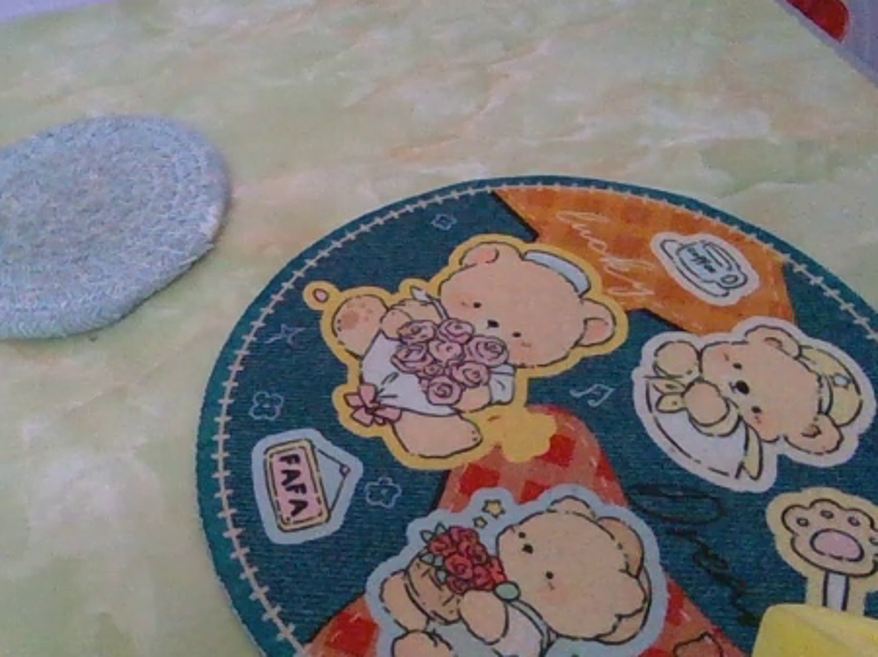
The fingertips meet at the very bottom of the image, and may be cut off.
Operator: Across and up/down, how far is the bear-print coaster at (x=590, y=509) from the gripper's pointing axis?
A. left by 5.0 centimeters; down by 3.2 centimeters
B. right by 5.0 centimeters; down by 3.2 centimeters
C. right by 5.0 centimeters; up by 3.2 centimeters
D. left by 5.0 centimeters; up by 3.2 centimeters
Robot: B
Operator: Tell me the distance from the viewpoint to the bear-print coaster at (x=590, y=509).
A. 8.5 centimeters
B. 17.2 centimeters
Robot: B
